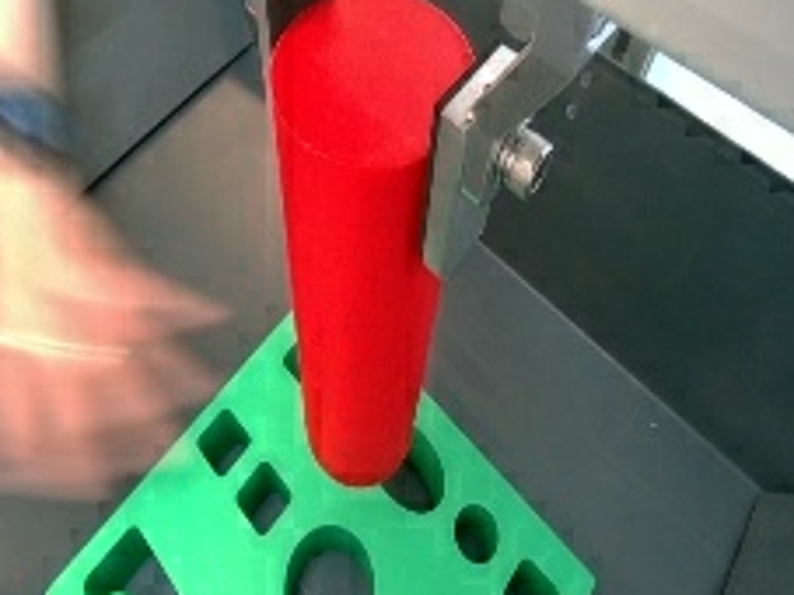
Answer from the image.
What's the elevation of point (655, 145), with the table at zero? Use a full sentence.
Relative to the table, the height of point (655, 145) is 142 mm.
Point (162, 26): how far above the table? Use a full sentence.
Relative to the table, the height of point (162, 26) is 48 mm.
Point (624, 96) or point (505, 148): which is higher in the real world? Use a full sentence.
The one that's higher is point (505, 148).
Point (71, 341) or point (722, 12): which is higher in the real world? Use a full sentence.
Of point (71, 341) and point (722, 12), point (722, 12) is higher.
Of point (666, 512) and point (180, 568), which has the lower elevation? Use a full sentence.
The one that's lower is point (666, 512).
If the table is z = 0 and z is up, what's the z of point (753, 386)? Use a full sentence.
Measured up from the table, point (753, 386) is at 58 mm.
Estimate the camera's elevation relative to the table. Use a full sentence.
The lens's height over the table is 394 mm.
